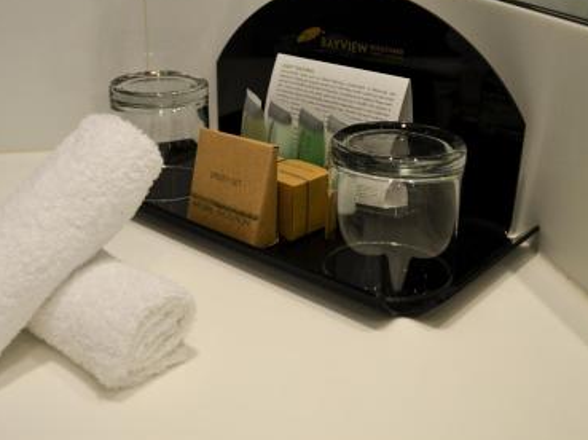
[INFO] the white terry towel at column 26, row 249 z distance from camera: 0.64 m
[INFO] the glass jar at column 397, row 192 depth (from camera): 0.72 m
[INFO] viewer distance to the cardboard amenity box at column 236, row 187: 0.76 m
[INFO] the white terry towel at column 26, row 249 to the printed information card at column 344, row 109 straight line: 0.28 m
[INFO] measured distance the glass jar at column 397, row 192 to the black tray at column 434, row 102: 0.10 m
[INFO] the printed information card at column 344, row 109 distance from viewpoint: 0.80 m
